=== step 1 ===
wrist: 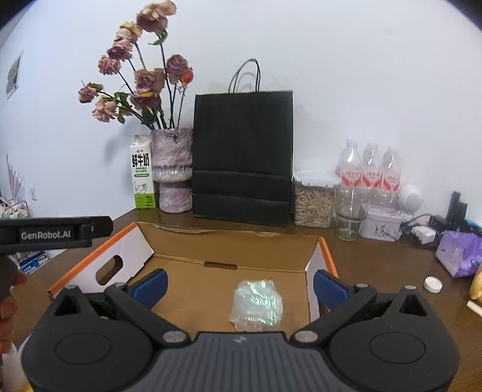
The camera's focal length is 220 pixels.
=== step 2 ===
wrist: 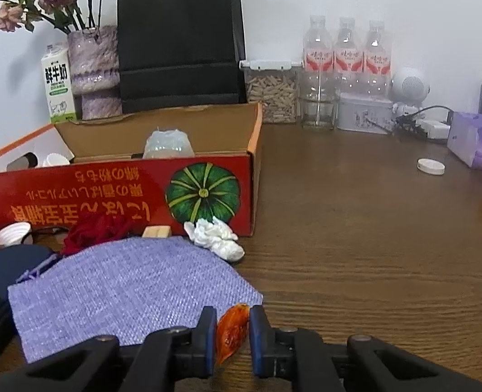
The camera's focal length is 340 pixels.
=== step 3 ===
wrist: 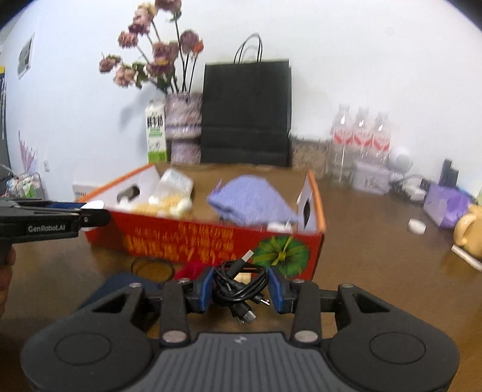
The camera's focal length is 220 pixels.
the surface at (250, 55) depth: 0.594 m
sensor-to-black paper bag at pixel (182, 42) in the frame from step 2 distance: 0.633 m
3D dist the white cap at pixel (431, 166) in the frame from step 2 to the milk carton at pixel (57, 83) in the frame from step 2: 0.811 m
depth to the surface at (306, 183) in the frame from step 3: 0.406 m
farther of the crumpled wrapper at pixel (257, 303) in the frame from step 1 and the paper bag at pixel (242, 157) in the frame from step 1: The paper bag
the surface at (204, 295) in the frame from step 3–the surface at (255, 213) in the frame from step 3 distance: 0.207 m
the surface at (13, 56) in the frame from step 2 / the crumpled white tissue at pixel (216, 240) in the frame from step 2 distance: 1.002 m
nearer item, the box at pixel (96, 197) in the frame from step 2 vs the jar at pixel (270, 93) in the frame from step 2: The box
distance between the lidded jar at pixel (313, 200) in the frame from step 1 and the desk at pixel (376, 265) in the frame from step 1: 0.223 m
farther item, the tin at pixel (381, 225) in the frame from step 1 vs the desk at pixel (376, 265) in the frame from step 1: The tin
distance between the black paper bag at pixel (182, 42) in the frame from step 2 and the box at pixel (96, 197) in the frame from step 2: 0.474 m
